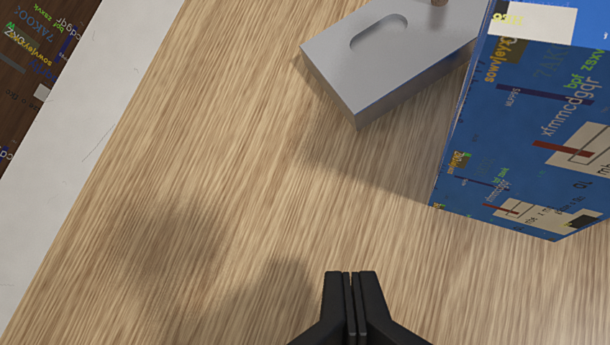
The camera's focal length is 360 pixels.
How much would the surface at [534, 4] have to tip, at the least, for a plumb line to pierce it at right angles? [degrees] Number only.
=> 0
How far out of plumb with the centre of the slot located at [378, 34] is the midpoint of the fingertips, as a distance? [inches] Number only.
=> 5.9
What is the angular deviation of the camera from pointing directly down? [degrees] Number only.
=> 25
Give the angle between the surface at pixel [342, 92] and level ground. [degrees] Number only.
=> 1
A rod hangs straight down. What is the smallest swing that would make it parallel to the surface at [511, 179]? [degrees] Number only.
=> 0
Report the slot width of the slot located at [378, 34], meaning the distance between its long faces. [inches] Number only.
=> 0.6
